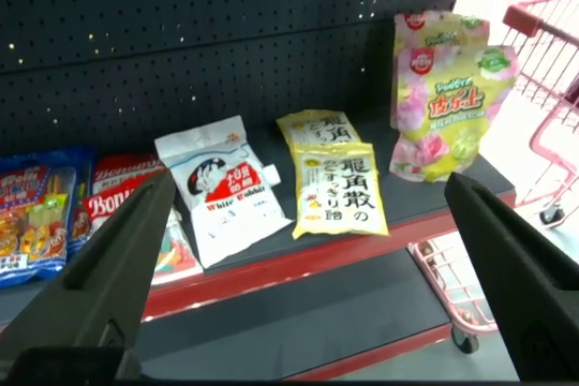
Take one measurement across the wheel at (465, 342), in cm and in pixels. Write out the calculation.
Actual size ~ 6.8 cm
Opposite edges: (451, 335), (477, 348)
Apparent size = sqrt((477 - 451)**2 + (348 - 335)**2) = 29 px
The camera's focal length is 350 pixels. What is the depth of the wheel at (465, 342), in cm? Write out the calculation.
Distance = focal length * actual size / apparent size = 350 * 6.8 / 29 = 82.1 cm
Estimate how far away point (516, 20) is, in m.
0.538
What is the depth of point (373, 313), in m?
0.828
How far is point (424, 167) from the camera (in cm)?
55.4
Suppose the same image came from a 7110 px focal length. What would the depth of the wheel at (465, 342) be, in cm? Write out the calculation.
Distance = focal length * actual size / apparent size = 7110 * 6.8 / 29 = 1667.2 cm
